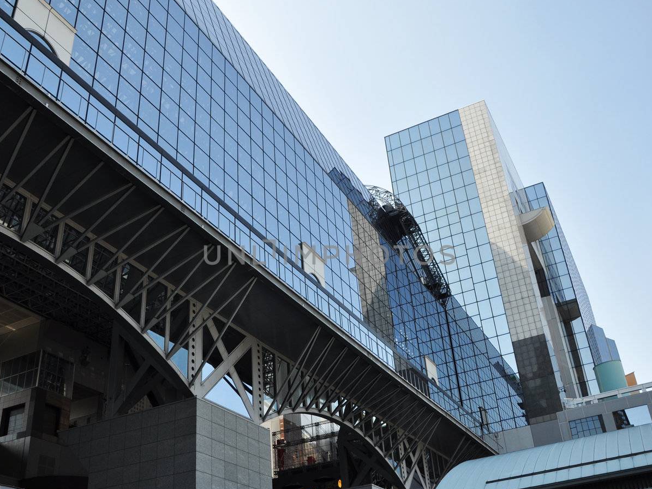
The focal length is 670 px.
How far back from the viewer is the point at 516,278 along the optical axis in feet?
254

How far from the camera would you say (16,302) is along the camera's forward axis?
3841 centimetres

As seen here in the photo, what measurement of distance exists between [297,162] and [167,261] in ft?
61.9

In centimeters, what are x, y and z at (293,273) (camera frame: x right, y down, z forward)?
(-178, 159, 3664)

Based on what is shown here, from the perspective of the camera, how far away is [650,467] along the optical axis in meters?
22.5

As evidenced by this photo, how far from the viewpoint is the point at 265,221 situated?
37.7m

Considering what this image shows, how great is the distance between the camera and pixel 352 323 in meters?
42.9

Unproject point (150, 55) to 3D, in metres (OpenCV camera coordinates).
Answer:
(-8.29, -8.89, 31.94)

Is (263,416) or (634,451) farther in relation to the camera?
(263,416)

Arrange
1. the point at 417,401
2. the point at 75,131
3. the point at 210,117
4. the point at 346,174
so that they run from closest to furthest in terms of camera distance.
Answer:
1. the point at 75,131
2. the point at 210,117
3. the point at 417,401
4. the point at 346,174

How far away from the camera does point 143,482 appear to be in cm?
2588

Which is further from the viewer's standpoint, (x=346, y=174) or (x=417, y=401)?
(x=346, y=174)

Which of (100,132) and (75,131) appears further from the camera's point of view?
(100,132)

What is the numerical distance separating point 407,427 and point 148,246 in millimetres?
30649

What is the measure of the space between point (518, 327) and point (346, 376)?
39.5 m

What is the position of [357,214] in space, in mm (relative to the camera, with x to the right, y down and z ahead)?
(2654, -2535, 56528)

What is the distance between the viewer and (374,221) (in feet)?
201

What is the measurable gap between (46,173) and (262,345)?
1567cm

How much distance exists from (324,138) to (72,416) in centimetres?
2978

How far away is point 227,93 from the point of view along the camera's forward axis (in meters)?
38.5

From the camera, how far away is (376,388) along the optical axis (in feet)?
143

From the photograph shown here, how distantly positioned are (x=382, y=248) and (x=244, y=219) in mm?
27711

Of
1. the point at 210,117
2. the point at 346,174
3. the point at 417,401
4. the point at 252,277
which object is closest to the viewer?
the point at 252,277
